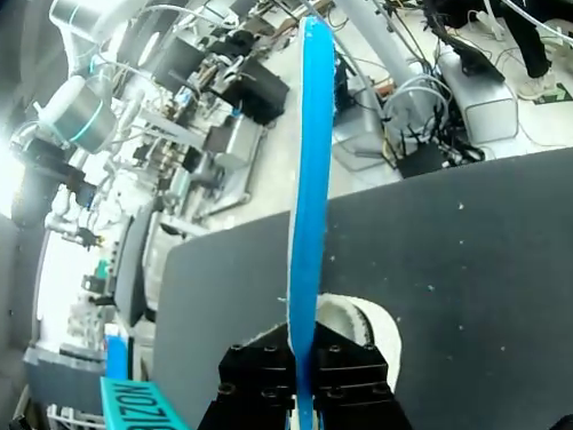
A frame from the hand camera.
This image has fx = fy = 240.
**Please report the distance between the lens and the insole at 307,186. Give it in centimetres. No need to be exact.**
7 cm

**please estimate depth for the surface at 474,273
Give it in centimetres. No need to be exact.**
13 cm

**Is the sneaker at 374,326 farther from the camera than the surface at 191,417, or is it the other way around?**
The surface at 191,417

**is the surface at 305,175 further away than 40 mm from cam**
Yep

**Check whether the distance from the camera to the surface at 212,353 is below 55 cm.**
Yep

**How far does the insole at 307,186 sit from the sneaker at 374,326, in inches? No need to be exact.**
5 in

